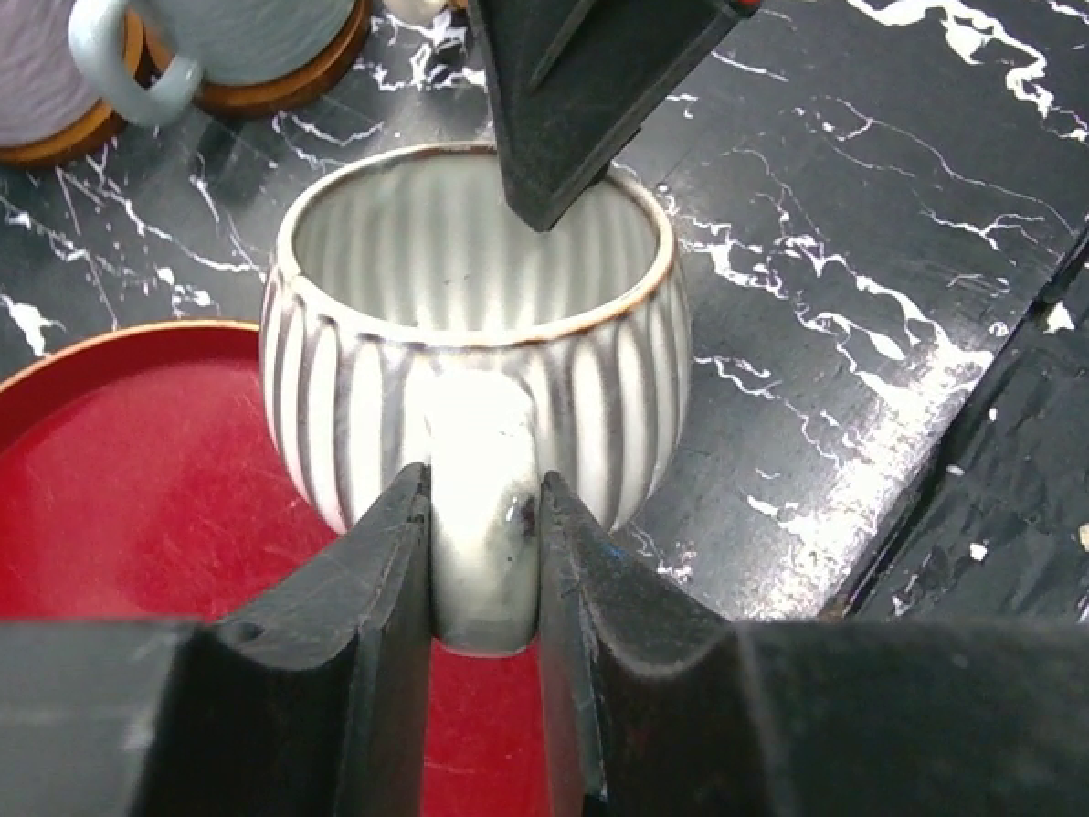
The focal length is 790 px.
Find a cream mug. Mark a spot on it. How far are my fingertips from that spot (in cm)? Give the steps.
Where the fingertips would meet: pixel (484, 480), depth ~ 14.9 cm
Cream mug: pixel (475, 342), depth ~ 13.6 cm
Forward = object depth - fingertip depth = 13.6 - 14.9 = -1.3 cm
Right of the fingertips ~ -0.1 cm
Down from the fingertips ~ -2.5 cm
Straight-line distance = sqrt(forward**2 + right**2 + down**2) = sqrt((-1.3)**2 + (-0.1)**2 + (-2.5)**2) = 2.8 cm
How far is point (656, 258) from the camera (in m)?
0.162
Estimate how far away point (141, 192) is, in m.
0.367
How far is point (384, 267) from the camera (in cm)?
19.9
